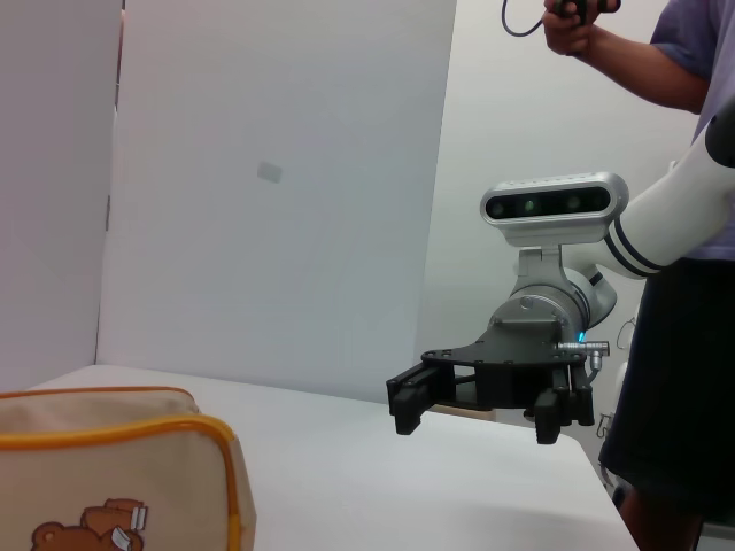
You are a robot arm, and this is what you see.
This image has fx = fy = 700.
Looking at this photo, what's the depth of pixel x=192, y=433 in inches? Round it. 12
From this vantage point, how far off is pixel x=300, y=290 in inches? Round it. 34
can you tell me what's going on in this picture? a robot arm with a black gripper and a camera mounted on it hangs over a white table with a beige bag on it, while a person stands behind holding something in their hand.
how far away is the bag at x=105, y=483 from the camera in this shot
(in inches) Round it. 12
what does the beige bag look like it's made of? fabric, maybe canvas
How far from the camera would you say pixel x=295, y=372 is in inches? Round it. 34
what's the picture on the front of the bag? a brown cartoon bear
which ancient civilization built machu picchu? the inca
